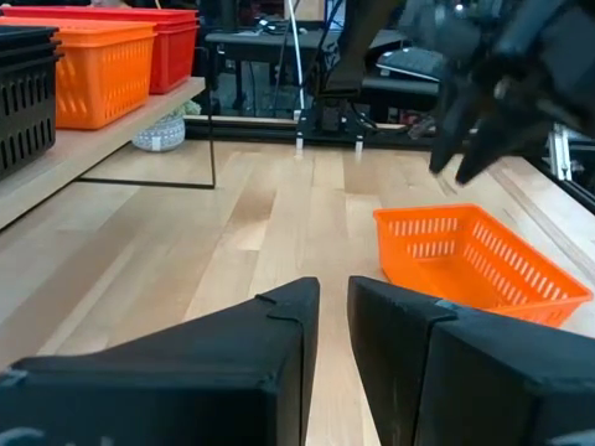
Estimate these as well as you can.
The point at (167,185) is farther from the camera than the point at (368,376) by 0.548 metres.
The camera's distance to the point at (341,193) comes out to 0.621 metres.
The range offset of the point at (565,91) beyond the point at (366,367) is 0.175 metres.
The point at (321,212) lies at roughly 0.559 metres from the camera.
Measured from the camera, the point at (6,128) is 0.240 metres away.
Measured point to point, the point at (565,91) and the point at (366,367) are 0.268 metres apart.
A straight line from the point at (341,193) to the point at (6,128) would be 0.452 metres long.
